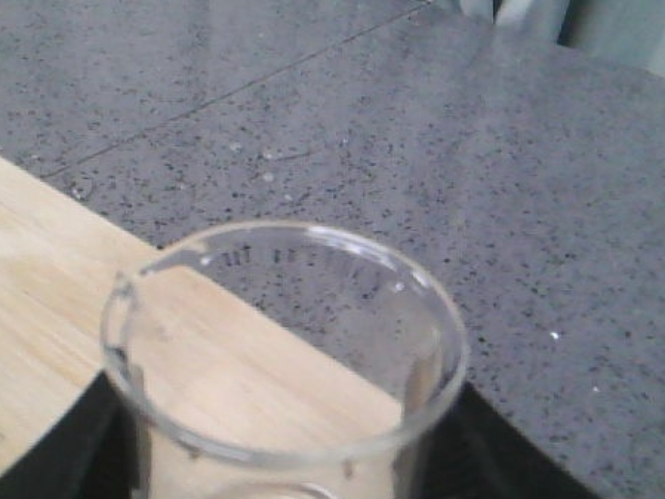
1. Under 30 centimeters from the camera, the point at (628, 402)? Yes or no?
Yes.
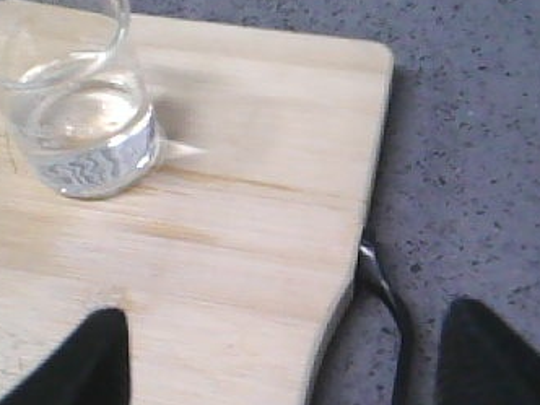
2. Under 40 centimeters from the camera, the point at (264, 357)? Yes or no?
Yes.
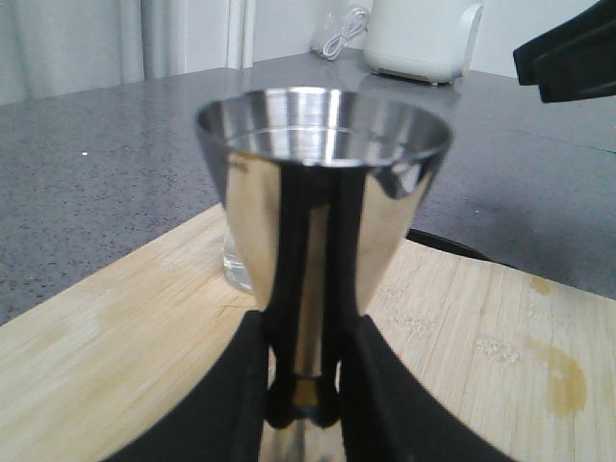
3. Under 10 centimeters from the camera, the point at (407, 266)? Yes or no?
No.
